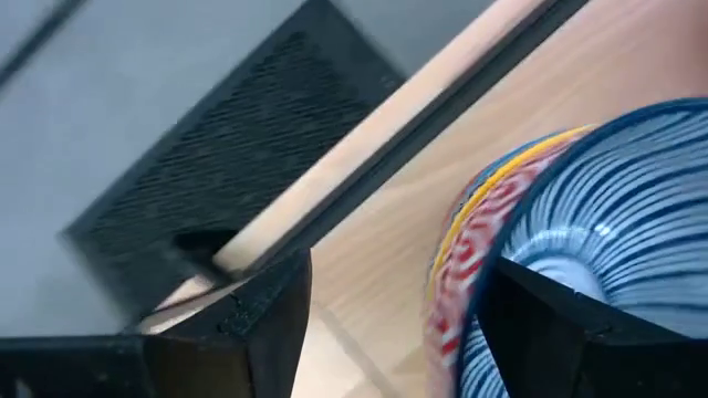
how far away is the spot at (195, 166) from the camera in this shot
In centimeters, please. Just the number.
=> 54.4
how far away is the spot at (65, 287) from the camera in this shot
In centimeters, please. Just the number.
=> 102.0
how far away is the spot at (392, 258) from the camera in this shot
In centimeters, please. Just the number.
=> 21.6
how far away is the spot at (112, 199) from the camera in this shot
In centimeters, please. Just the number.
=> 55.2
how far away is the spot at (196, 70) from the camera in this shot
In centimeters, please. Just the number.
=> 101.9
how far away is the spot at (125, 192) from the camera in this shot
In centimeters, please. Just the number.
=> 55.0
